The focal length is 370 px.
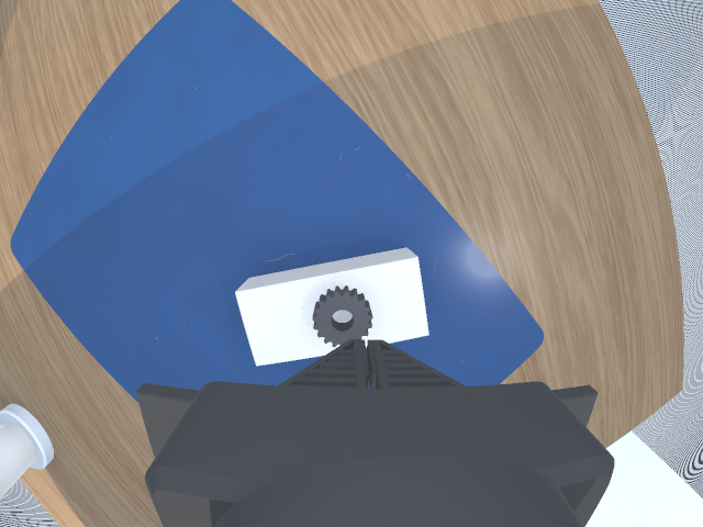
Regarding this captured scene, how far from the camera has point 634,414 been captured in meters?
0.313

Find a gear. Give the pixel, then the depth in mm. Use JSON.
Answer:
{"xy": [342, 328], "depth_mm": 223}

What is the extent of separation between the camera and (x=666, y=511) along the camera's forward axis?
306 millimetres

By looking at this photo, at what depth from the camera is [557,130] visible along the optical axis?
0.252 meters

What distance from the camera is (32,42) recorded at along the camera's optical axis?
215 millimetres

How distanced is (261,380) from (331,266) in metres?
0.117

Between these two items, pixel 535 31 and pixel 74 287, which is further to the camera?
pixel 74 287

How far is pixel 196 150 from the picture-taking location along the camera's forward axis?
0.248m

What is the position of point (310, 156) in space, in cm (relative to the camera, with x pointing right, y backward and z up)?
(-2.9, -25.2, 7.6)

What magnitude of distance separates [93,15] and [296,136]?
0.236 meters

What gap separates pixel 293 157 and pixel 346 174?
4.0 cm

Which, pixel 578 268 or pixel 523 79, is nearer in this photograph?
pixel 523 79

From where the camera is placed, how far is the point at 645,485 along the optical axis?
0.370 m

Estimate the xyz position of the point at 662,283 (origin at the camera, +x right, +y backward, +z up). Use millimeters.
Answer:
(322, -282, -21)

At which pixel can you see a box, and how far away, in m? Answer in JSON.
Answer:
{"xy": [299, 290], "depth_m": 0.228}

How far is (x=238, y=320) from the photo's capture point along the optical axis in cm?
27.4

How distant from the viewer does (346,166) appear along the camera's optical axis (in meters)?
0.254

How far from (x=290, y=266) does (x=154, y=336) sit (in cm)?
13.6
